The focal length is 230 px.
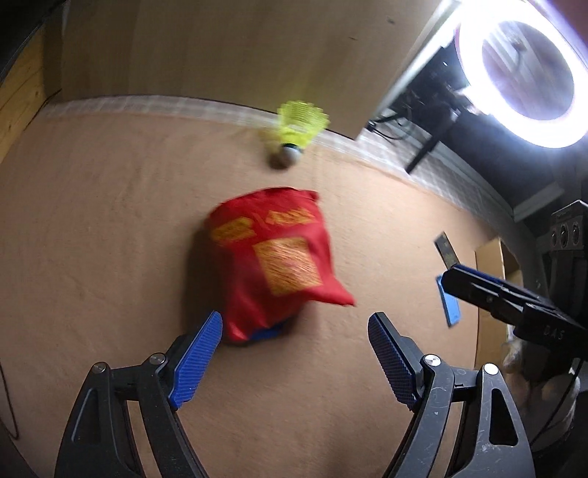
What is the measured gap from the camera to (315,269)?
0.542ft

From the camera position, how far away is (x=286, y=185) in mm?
256

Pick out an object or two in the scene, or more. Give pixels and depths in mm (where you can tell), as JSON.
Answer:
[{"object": "tan felt mat", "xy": [92, 228]}, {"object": "shuttlecock", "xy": [294, 134], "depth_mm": 250}, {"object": "checked strip", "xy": [154, 105], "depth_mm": 238}, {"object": "upright wooden board", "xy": [221, 48]}]

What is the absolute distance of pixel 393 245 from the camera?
28.4 centimetres

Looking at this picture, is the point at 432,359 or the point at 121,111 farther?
the point at 121,111

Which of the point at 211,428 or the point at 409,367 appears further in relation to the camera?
the point at 211,428

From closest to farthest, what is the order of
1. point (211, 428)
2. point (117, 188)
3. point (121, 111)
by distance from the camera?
point (211, 428), point (117, 188), point (121, 111)

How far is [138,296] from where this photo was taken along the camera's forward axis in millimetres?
161

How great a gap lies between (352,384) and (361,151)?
339 mm

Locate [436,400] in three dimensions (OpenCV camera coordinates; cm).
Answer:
(4.5, 4.7, 4.8)

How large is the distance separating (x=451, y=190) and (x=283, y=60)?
459mm

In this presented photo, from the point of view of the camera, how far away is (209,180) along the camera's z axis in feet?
0.738

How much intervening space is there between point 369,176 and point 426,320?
22.4 centimetres

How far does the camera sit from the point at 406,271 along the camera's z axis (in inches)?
10.86

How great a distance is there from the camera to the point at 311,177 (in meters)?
0.275

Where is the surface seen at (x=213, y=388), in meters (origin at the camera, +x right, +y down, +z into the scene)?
(-0.067, 0.116, 0.156)

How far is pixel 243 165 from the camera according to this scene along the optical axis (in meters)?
0.247
